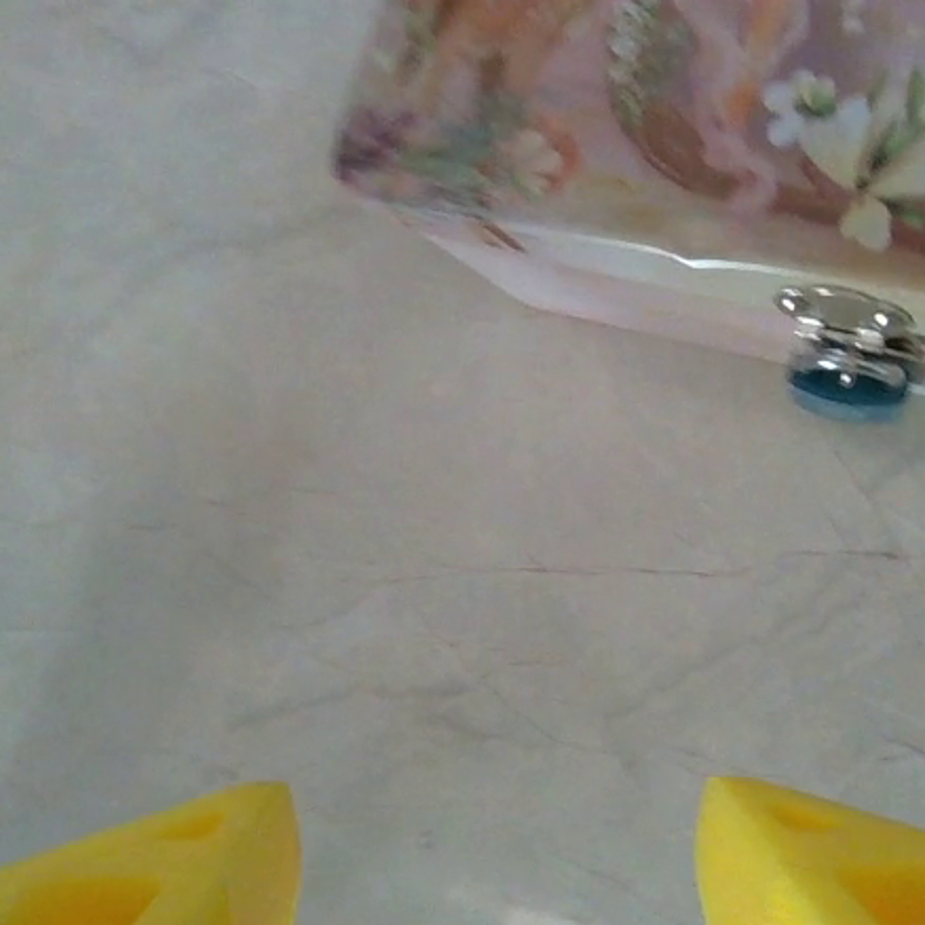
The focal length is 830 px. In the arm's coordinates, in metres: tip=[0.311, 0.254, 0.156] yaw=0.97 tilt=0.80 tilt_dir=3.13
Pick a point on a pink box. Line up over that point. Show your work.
Pink box: at (647, 163)
Where the gripper would land: (766, 726)
Offset right in the picture: about 0.005 m (measured parallel to the ground, though from here the point appears left of the landing spot)
Offset up in the picture: about 0.110 m
Picture right, in the arm's axes = (cos(yaw), sin(yaw)) = (cos(0.97), sin(0.97)) = (0.565, 0.825)
Picture up, in the arm's axes = (-sin(yaw), cos(yaw)) = (-0.825, 0.565)
Move = offset right * picture right + offset up * picture up = 0.005 * (0.565, 0.825) + 0.110 * (-0.825, 0.565) = (-0.088, 0.066) m
Target = tip + move = (0.311, 0.254) + (-0.088, 0.066) = (0.223, 0.320) m
Length of the move = sqrt((-0.088)^2 + 0.066^2) = 0.110 m
Lined up before moving (within 0.02 m)? 0.110 >= 0.02, so no
